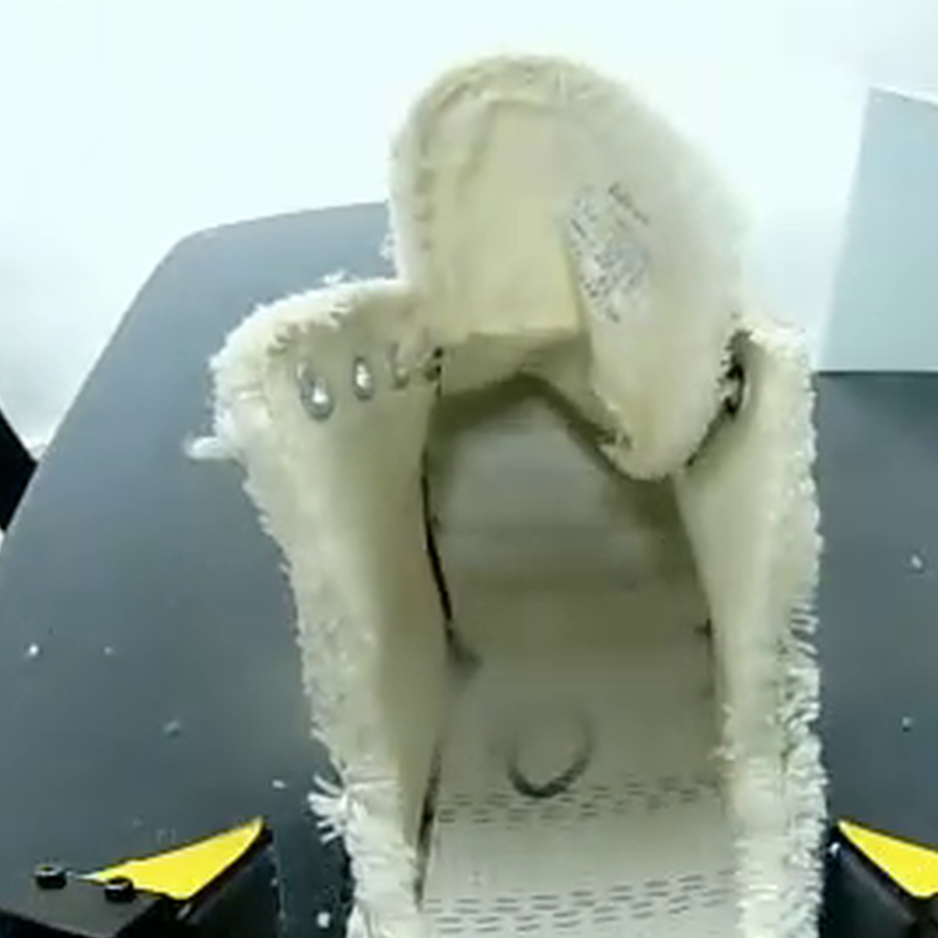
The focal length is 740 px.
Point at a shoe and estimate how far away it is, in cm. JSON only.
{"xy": [554, 561], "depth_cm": 20.8}
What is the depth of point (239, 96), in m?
1.090
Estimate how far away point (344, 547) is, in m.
0.110
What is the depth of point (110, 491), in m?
0.246
